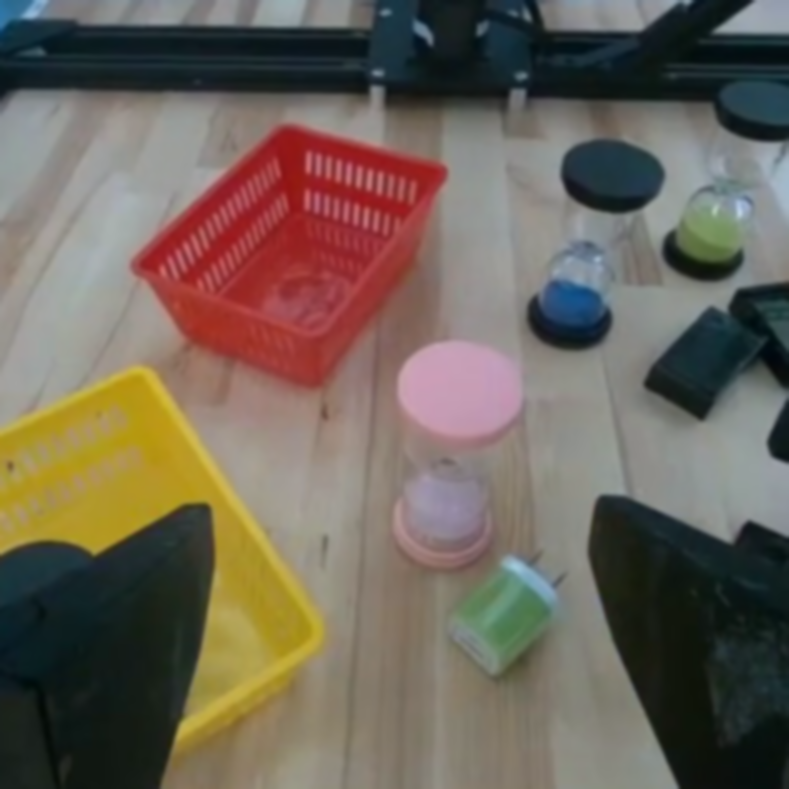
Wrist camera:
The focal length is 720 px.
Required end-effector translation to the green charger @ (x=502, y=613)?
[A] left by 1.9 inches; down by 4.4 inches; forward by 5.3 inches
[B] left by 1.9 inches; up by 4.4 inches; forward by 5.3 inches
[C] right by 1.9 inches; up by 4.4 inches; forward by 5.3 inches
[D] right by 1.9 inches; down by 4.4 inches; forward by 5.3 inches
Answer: D
